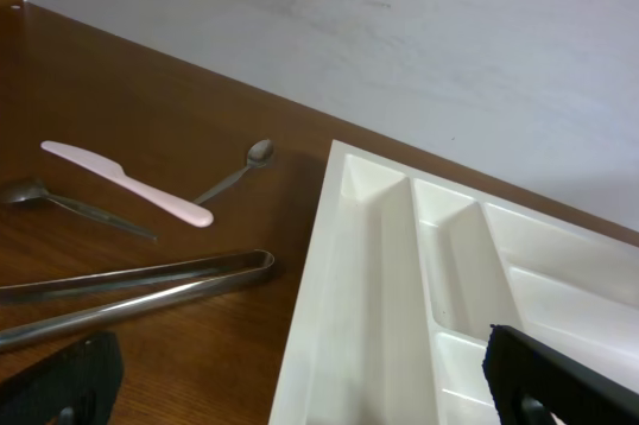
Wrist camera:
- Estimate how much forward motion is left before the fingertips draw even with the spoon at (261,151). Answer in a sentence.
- The forward offset of the spoon at (261,151) from the gripper's fingertips along the approach axis is 0.377 m.
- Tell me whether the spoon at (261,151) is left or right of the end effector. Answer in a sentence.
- For alignment with the spoon at (261,151), the direction of travel is left.
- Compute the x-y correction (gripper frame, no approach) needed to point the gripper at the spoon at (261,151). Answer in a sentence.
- To line the gripper up with the spoon at (261,151) in its own frame, it should move 0.054 m to the left and 0.066 m down.
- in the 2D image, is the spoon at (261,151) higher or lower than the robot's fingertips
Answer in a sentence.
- The spoon at (261,151) is higher in the 2D image.
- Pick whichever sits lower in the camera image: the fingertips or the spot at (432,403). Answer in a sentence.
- The spot at (432,403) is lower in the camera image.
